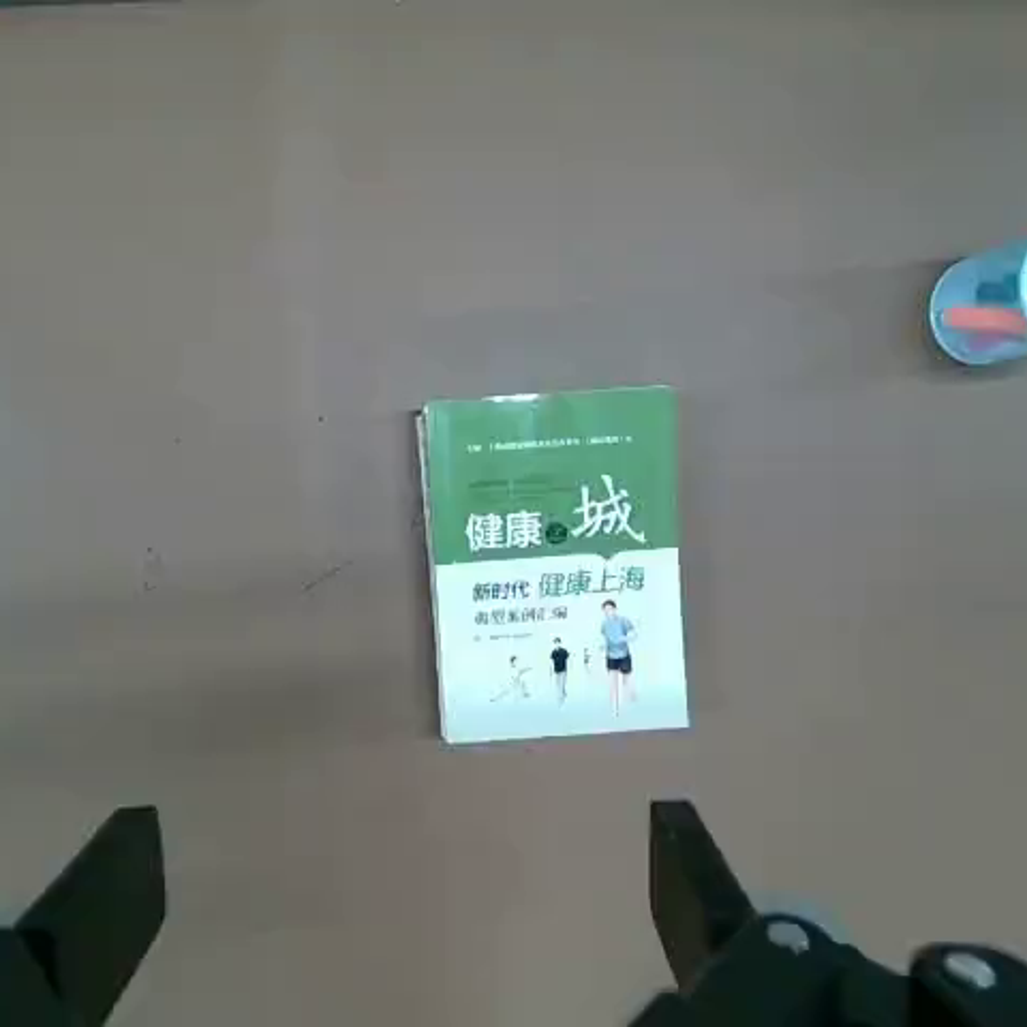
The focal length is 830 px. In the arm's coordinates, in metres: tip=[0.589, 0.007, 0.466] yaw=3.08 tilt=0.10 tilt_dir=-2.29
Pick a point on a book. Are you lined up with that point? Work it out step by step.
Book: pixel (553, 486)
Spot straight below the gripper: (412, 568)
Gap right in the picture ~ 0.098 m
Gap up in the picture ~ 0.059 m
Picture right, in the arm's axes = (cos(yaw), sin(yaw)) = (cos(3.08), sin(3.08)) = (-0.998, 0.062)
Picture up, in the arm's axes = (-sin(yaw), cos(yaw)) = (-0.062, -0.998)
Move = gap right * picture right + gap up * picture up = 0.098 * (-0.998, 0.062) + 0.059 * (-0.062, -0.998) = (-0.101, -0.053) m
New position = tip + move = (0.589, 0.007) + (-0.101, -0.053) = (0.488, -0.046) m
Length of the move = sqrt((-0.101)**2 + (-0.053)**2) = 0.114 m
Lined up (within 0.02 m)? 0.114 >= 0.02, so no
